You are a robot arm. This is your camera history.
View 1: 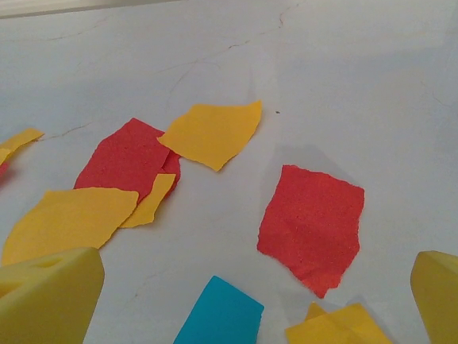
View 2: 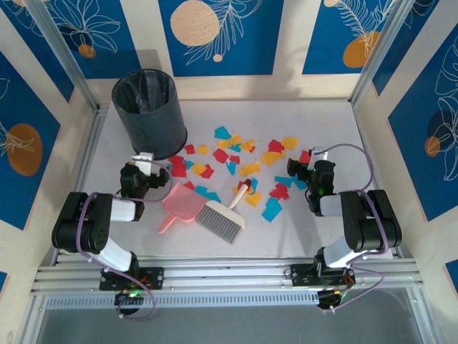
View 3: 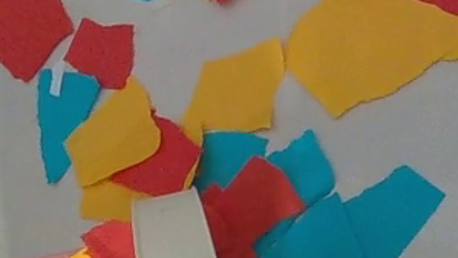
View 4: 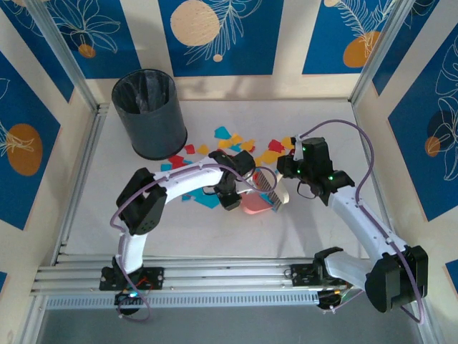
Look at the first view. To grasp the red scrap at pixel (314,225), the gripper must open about 0.055 meters.
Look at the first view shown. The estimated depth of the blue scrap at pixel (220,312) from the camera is 0.152 meters.
